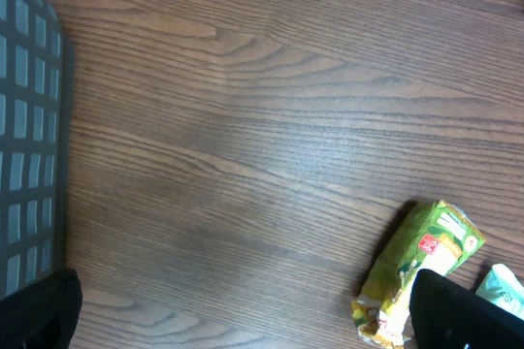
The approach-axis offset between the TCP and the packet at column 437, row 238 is 5.7 in.
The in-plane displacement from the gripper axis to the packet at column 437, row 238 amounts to 6.5 in right and 3.6 in down.
